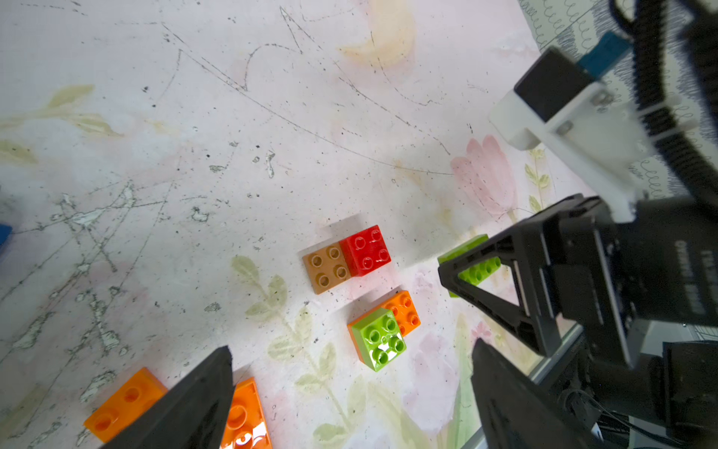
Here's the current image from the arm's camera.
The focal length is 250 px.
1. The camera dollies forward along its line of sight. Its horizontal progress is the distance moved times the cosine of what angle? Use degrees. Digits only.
64
